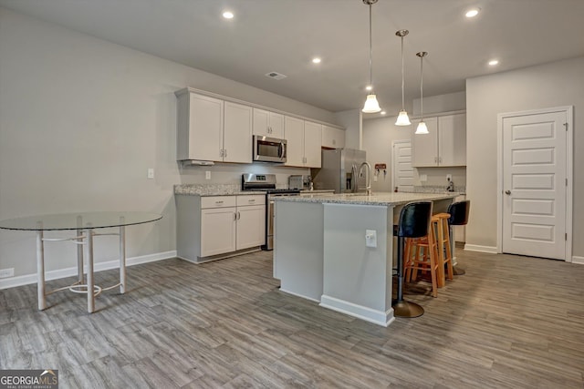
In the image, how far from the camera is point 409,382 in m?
1.61

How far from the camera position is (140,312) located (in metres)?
2.47

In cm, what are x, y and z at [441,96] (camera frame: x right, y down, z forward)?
(275, -182, 570)

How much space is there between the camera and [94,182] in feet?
11.6

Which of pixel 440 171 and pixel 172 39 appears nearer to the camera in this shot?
pixel 172 39

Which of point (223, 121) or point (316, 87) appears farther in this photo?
point (316, 87)

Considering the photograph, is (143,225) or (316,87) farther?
(316,87)

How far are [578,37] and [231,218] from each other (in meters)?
4.64

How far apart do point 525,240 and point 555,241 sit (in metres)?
0.33

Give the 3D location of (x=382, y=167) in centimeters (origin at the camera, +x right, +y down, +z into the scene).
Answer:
(228, -69, 777)

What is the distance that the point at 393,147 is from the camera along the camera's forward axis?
24.8 ft

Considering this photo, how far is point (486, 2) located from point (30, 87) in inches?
174

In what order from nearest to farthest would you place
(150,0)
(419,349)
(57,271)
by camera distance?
(419,349) < (150,0) < (57,271)

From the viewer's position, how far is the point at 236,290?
2.97 meters

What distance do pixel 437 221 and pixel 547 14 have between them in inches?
89.0

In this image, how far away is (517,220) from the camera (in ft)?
14.7

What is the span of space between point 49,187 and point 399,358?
3.60 m

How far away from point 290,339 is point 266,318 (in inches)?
14.4

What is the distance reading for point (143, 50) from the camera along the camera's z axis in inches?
151

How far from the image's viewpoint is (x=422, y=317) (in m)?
2.38

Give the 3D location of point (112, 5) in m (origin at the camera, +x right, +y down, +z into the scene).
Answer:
(-1.66, -1.75, 2.87)

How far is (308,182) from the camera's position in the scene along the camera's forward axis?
6.25 metres

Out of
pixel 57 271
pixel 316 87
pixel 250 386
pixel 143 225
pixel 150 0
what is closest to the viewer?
pixel 250 386
